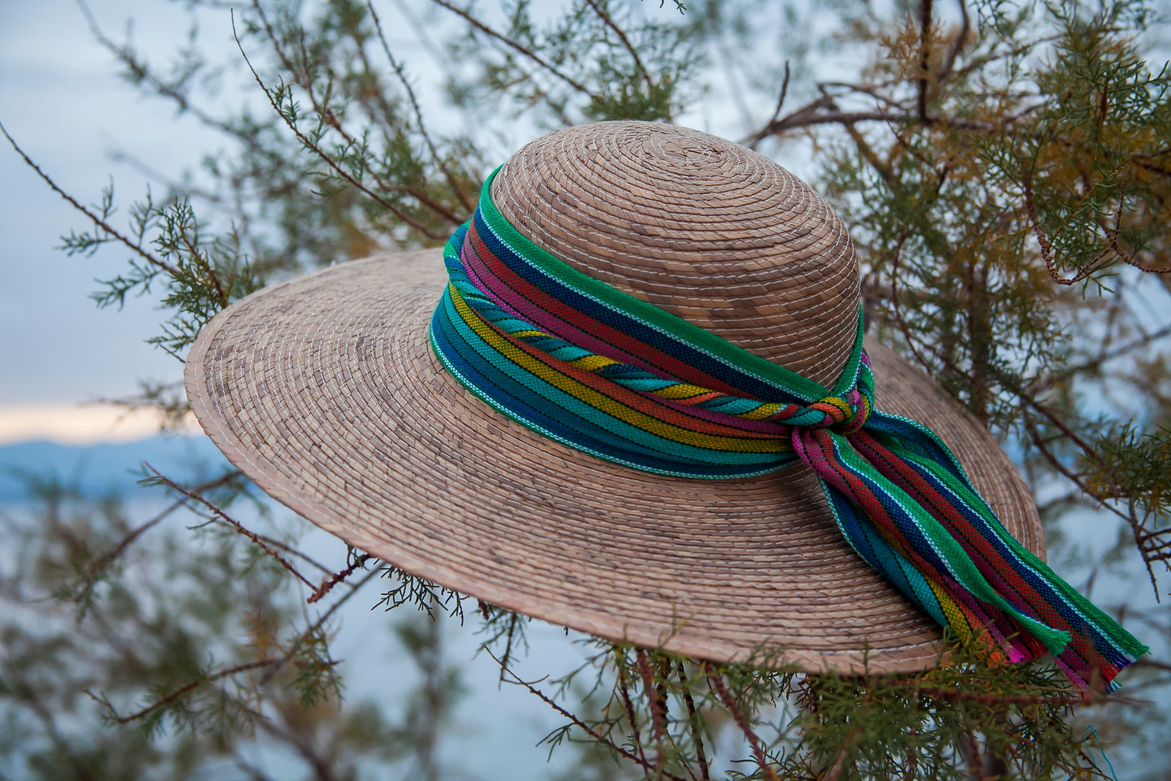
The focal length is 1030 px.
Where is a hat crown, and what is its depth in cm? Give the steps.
Pixel: (692, 233)
Opposite edges: (517, 152), (857, 310)
Span in pixels = sqrt((857 - 517)^2 + (310 - 152)^2) = 375 px
Actual span: about 18.2 cm
Depth = focal length * actual span / span in pixels = 1030 * 18.2 / 375 = 50.0 cm
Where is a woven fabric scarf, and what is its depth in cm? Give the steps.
Pixel: (747, 432)
Opposite edges: (449, 274), (1145, 649)
Span in pixels = sqrt((1145 - 449)^2 + (649 - 274)^2) = 791 px
Actual span: about 38.3 cm
Depth = focal length * actual span / span in pixels = 1030 * 38.3 / 791 = 49.9 cm
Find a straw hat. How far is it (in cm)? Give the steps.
Pixel: (544, 497)
Opposite edges: (192, 356), (1023, 485)
Span in pixels = sqrt((1023 - 192)^2 + (485 - 356)^2) = 841 px
Actual span: about 40.3 cm
Depth = focal length * actual span / span in pixels = 1030 * 40.3 / 841 = 49.4 cm
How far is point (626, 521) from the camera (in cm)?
48.0
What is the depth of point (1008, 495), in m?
0.62
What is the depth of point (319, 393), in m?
0.52
